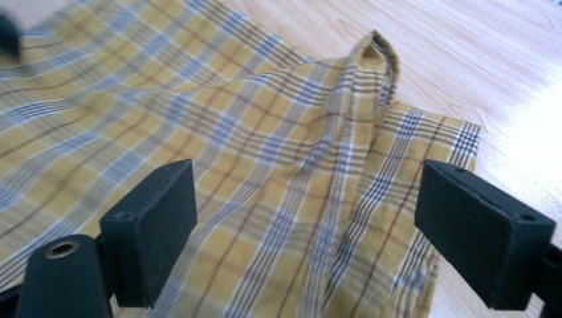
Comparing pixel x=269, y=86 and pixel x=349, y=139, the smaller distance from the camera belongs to pixel x=349, y=139.
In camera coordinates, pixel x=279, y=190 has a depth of 0.163 m.
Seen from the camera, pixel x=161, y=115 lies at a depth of 0.186 m.
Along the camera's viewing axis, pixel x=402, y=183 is 0.172 m out.
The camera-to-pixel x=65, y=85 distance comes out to 0.187 m.
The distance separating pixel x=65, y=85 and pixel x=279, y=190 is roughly 0.156 m.
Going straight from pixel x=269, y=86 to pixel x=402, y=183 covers 0.109 m.
